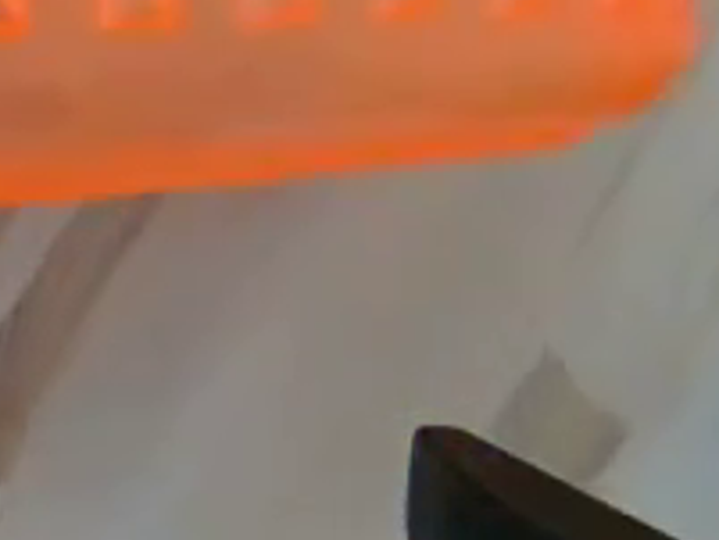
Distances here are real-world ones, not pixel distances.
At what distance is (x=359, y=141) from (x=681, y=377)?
0.462ft

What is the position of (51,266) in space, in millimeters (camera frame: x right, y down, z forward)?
(-50, -1, 185)

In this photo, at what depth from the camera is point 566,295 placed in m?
0.246

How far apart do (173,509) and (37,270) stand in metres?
0.049

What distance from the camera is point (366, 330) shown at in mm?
220

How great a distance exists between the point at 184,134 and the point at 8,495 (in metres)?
0.081

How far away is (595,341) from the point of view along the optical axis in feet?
0.824

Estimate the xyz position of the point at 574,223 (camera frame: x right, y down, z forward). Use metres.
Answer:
(0.041, -0.009, 0.246)

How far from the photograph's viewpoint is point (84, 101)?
12.5 cm

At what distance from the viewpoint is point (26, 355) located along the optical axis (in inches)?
7.21

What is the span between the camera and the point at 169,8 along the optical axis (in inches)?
5.03

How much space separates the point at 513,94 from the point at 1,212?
81mm

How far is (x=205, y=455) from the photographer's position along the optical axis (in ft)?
0.665

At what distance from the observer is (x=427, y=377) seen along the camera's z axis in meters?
0.228

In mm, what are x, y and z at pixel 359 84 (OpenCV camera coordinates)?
(-1, -22, 143)

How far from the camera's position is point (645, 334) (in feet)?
0.849

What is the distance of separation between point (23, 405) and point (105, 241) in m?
0.031

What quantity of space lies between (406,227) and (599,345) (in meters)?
0.054
